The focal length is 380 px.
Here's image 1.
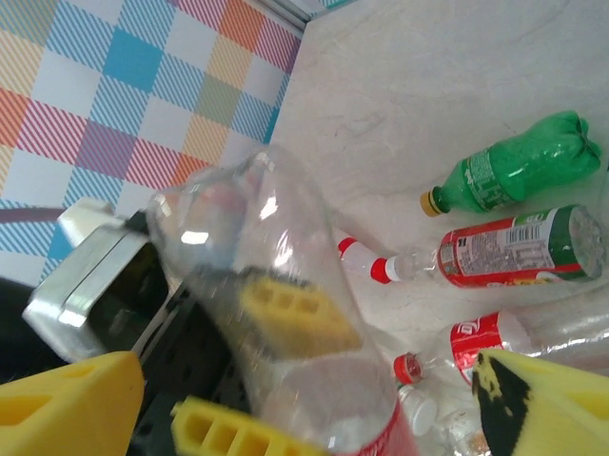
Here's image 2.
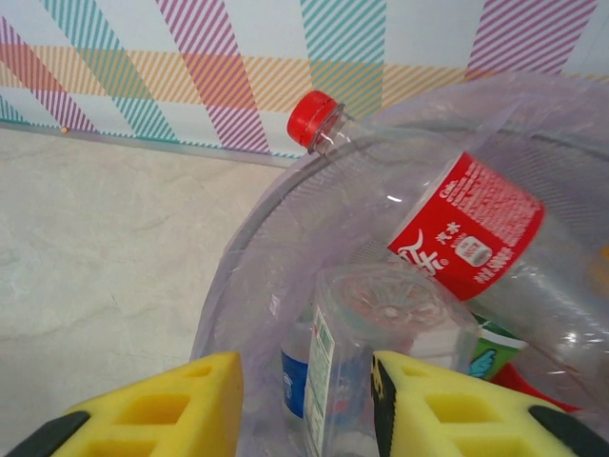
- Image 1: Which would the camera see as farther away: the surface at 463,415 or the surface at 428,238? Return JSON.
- {"answer": "surface at 428,238"}
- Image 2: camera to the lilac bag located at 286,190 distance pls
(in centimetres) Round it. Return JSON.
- {"answer_cm": 20}
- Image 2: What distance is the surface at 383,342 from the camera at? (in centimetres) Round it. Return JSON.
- {"answer_cm": 14}
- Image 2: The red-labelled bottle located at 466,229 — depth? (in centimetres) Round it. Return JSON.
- {"answer_cm": 16}
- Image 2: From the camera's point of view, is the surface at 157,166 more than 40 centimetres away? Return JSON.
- {"answer": true}
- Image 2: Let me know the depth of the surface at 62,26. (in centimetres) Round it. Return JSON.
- {"answer_cm": 50}
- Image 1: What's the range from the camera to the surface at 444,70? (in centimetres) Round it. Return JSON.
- {"answer_cm": 49}
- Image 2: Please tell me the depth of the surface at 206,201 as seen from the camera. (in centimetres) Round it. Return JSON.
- {"answer_cm": 57}
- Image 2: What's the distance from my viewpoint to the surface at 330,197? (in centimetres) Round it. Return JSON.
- {"answer_cm": 20}
